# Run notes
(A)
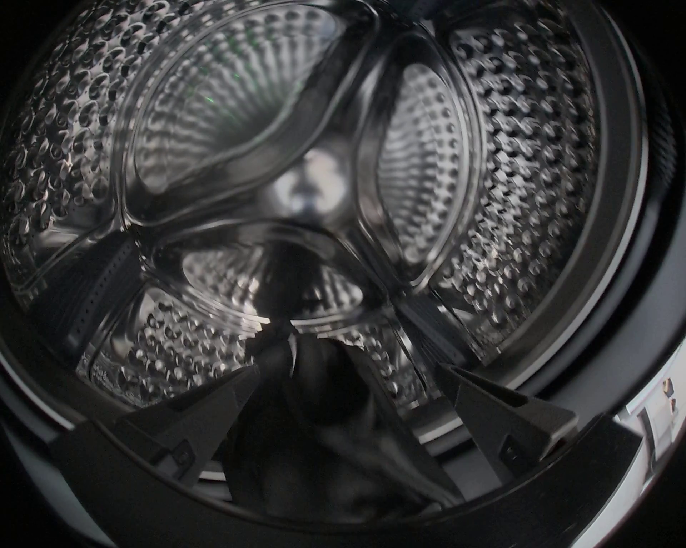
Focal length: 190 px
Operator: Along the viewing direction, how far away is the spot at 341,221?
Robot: 21.6 cm
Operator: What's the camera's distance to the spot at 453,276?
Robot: 26.8 cm
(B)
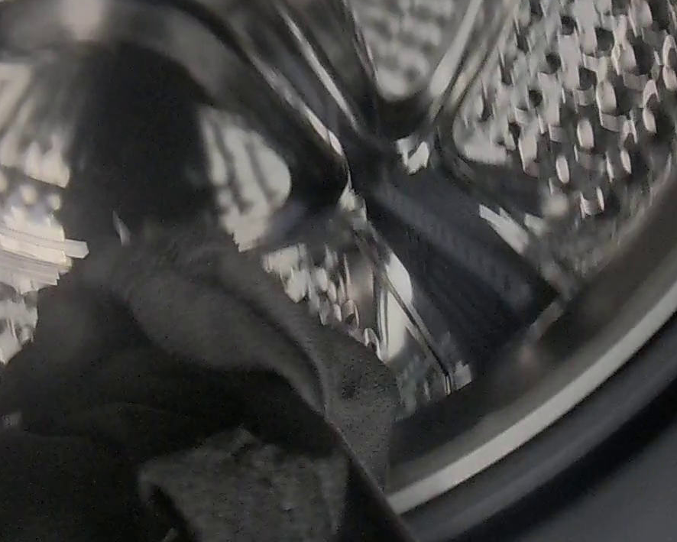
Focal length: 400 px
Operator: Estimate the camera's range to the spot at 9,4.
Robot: 12.8 cm
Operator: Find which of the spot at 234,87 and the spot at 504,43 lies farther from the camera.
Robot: the spot at 504,43
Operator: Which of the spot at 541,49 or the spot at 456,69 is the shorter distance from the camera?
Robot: the spot at 541,49
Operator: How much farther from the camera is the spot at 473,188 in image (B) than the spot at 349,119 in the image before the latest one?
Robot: 12.6 cm
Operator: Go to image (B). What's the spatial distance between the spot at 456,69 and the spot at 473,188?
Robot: 9.5 cm
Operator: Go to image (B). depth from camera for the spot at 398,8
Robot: 24.1 cm
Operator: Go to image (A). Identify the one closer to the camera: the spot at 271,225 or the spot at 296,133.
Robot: the spot at 296,133
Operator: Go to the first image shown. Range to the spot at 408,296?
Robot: 29.2 cm
